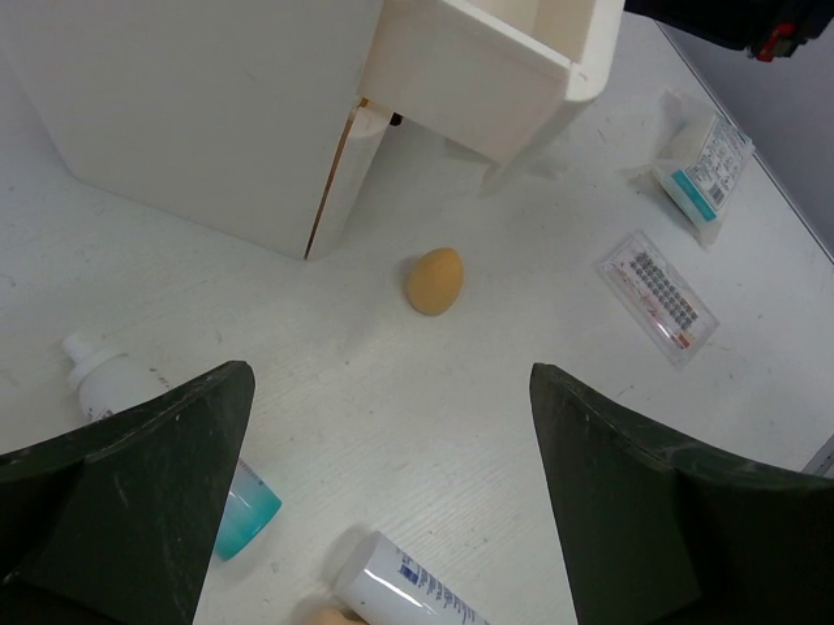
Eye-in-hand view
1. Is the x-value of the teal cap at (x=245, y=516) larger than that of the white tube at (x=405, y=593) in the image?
no
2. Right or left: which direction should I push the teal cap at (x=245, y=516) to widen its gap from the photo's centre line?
left
